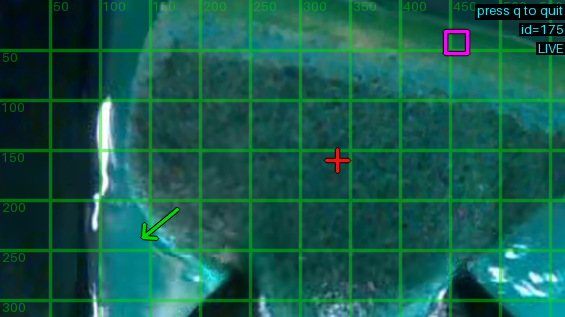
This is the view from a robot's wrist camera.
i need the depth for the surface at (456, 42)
I'd say 7.3 cm.
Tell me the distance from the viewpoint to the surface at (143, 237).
Maybe 10.4 cm.
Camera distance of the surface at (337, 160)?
The surface at (337, 160) sits about 7.6 cm away.
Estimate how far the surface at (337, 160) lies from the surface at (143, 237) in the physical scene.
Close to 4.7 cm.
